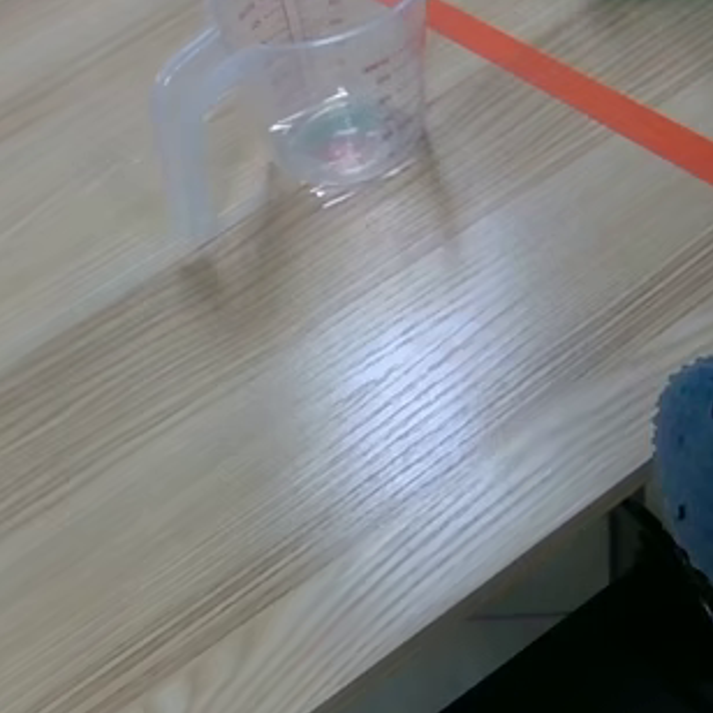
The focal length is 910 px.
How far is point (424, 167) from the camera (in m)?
0.41
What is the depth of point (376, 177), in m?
0.41
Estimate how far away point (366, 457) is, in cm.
32.9
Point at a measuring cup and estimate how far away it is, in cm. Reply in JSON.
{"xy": [322, 56], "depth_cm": 34.7}
